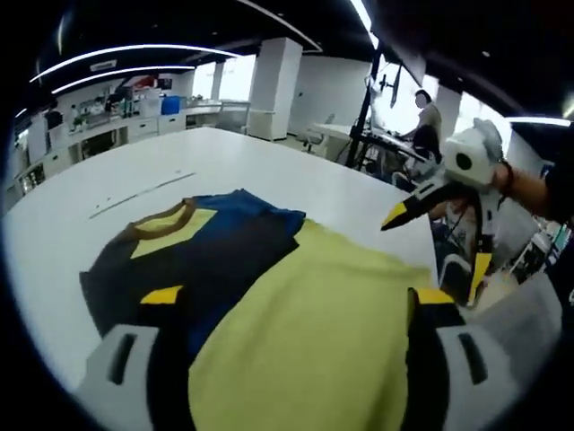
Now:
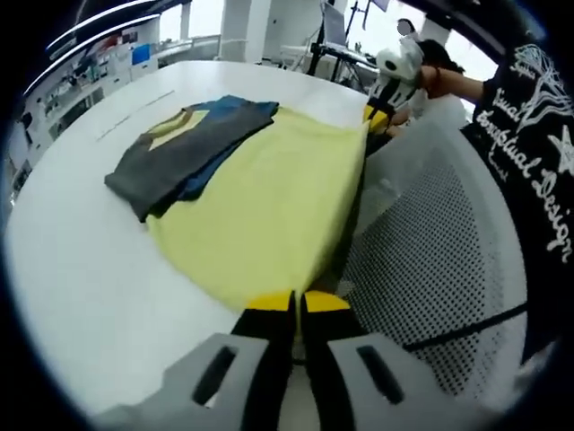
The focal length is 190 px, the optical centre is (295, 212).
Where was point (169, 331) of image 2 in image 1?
out of view
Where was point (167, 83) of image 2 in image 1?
[187, 155]
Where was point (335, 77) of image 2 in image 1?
[362, 161]
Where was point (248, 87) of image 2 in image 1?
[291, 188]
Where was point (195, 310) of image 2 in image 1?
out of view
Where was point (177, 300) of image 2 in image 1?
out of view
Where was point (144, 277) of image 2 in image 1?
out of view
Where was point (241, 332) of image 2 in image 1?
on the gripper
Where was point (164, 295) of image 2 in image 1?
out of view
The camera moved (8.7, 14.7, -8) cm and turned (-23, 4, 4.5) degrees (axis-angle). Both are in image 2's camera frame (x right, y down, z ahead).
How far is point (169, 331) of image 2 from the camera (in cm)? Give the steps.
In image 1: out of view, so can't triangulate
Estimated depth ~ 12.2 cm
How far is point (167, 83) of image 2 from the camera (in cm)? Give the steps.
In image 1: (187, 155)
Lens distortion: too large to triangulate
Estimated depth ~ 46.8 cm
